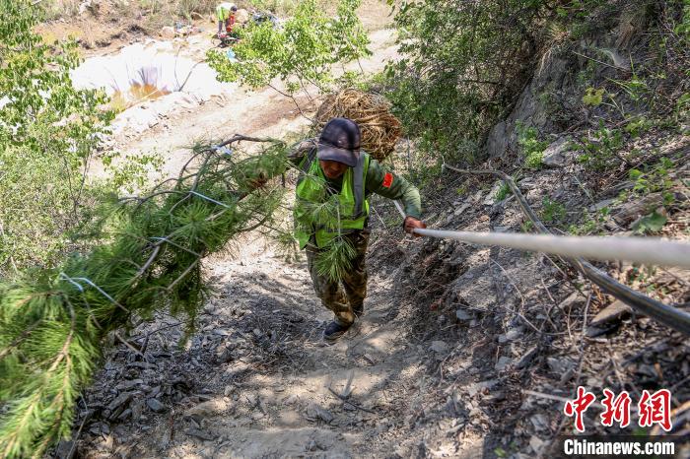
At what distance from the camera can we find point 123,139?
38.8ft

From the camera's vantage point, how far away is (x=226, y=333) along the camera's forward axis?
4027mm

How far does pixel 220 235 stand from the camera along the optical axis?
106 inches

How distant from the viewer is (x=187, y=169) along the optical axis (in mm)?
3211

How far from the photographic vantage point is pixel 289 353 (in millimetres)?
3859

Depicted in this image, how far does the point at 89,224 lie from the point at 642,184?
120 inches

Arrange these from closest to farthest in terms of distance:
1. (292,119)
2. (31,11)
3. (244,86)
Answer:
(31,11)
(292,119)
(244,86)

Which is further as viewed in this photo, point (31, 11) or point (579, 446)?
point (31, 11)

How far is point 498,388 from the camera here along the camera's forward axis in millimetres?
2328

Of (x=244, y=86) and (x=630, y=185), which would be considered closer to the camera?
(x=630, y=185)

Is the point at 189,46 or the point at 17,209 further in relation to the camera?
the point at 189,46

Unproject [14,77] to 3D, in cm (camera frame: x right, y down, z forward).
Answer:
(-322, -148, 508)

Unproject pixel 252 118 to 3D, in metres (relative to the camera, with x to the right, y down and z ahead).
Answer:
(-2.13, -2.56, 12.05)

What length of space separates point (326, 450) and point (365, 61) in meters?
12.3

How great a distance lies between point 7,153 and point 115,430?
3.93 m

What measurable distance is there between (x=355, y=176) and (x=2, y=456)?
220 centimetres

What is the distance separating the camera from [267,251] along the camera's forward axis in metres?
6.27

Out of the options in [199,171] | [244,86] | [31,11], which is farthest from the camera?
[244,86]

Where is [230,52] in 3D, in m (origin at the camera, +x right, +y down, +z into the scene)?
(-2.98, -4.59, 13.52)

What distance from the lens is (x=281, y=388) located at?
342 centimetres

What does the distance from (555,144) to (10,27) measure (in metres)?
5.02

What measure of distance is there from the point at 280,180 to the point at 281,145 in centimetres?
32

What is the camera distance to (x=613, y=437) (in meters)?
1.77
